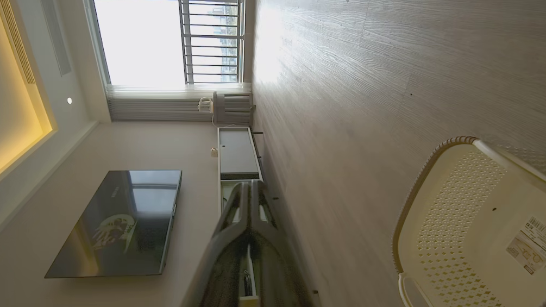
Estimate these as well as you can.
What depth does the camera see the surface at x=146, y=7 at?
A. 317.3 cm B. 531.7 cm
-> A
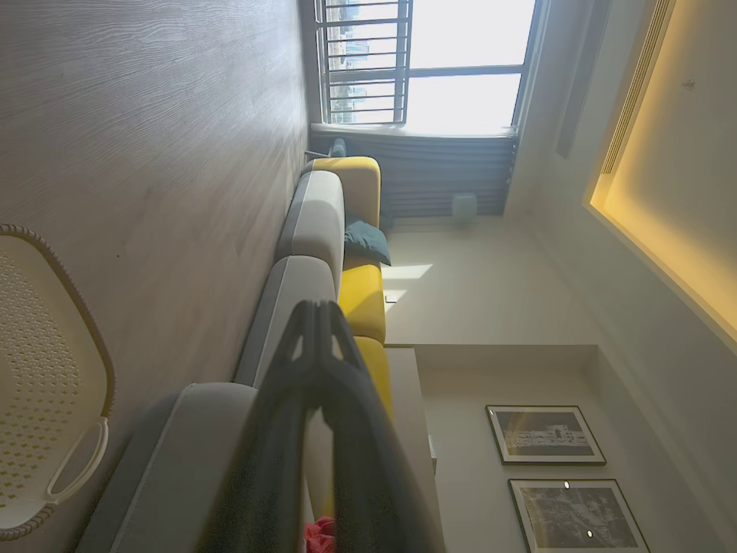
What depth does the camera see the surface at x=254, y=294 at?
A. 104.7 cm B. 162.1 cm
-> B
